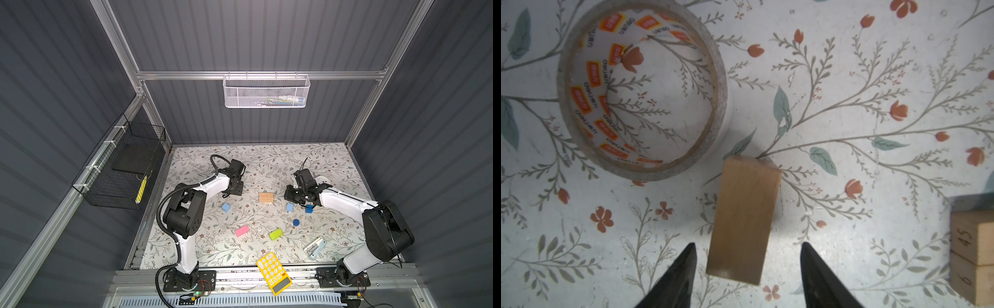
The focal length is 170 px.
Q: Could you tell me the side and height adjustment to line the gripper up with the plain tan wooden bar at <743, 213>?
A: Shift it 0.1 centimeters left and 2.0 centimeters up.
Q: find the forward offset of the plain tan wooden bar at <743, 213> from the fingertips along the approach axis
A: Estimated 0.8 centimeters.
